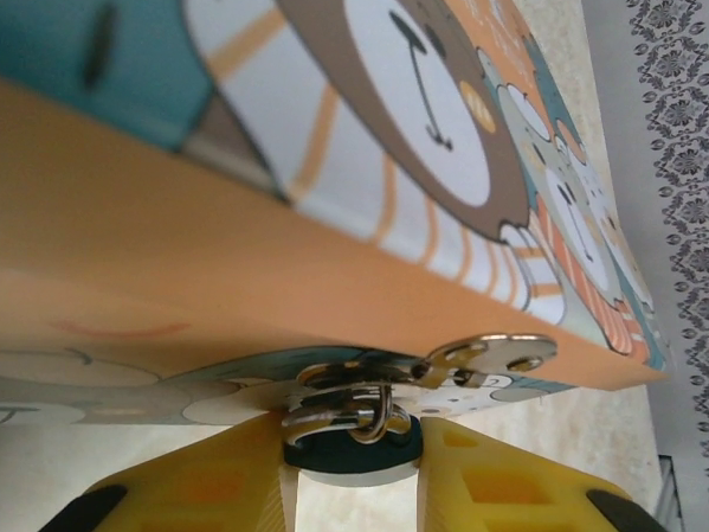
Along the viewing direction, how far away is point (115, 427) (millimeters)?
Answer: 112 millimeters
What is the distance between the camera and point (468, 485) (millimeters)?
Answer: 69 millimeters
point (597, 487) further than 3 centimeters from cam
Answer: yep
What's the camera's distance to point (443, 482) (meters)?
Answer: 0.067 meters
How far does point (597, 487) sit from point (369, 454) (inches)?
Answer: 1.3 inches
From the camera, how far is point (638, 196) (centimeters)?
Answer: 59.1 centimeters
